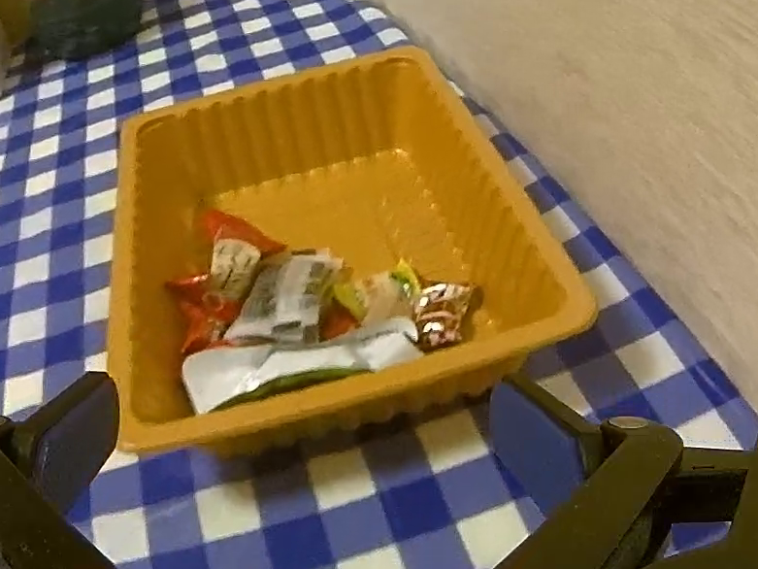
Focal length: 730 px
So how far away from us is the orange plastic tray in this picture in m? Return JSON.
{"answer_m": 0.501}
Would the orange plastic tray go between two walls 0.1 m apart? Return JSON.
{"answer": false}
